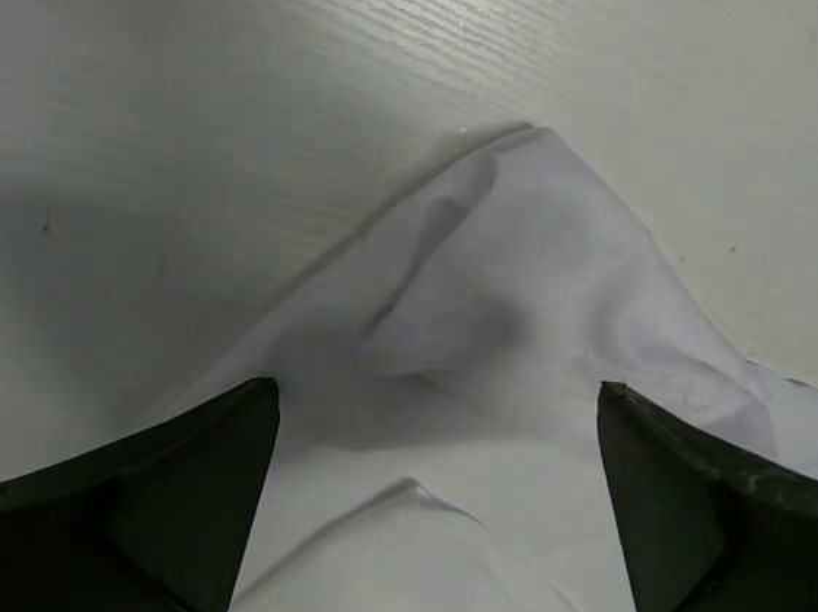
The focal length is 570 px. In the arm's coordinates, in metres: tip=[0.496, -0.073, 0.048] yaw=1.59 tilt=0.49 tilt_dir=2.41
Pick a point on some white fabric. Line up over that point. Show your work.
White fabric: at (442, 360)
Where the gripper would land: (406, 340)
Gap right in the image ~ 0.012 m
Gap up in the image ~ -0.010 m
Image right, in the arm's axes = (cos(yaw), sin(yaw)) = (cos(1.59), sin(1.59)) = (-0.019, 1.000)
Image up, in the arm's axes = (-sin(yaw), cos(yaw)) = (-1.000, -0.019)
Move = gap right * image right + gap up * image up = 0.012 * (-0.019, 1.000) + (-0.010) * (-1.000, -0.019) = (0.010, 0.012) m
Target = tip + move = (0.496, -0.073) + (0.010, 0.012) = (0.506, -0.061) m
Length of the move = sqrt(0.010**2 + 0.012**2) = 0.016 m
Lined up before moving (within 0.02 m)? 0.016 < 0.02, so yes
